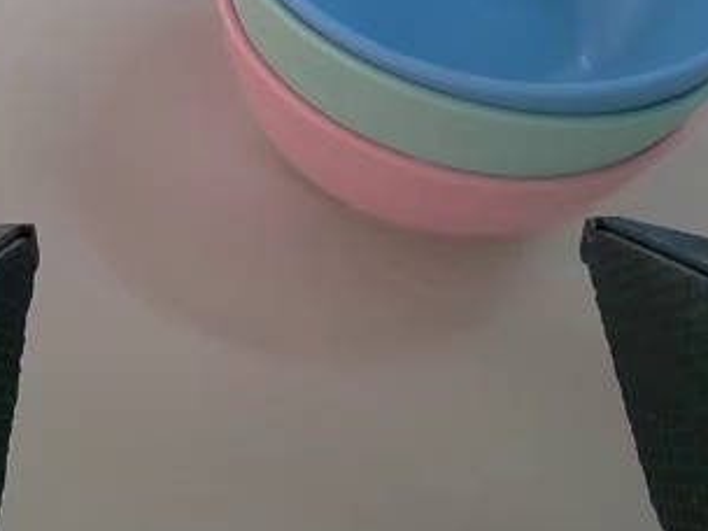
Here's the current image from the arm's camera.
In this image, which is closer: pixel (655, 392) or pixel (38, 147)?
pixel (655, 392)
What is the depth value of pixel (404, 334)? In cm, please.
24.1 cm
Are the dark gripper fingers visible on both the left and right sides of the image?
Yes, on both sides.
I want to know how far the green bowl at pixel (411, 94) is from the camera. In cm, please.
18.8 cm
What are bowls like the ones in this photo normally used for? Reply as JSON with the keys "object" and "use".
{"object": "bowl", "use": "holding or serving food"}
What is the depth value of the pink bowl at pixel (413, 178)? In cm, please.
20.8 cm
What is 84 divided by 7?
84 divided by 7 is 12.
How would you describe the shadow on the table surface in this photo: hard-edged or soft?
The shadow on the surface is soft, with blurred edges.
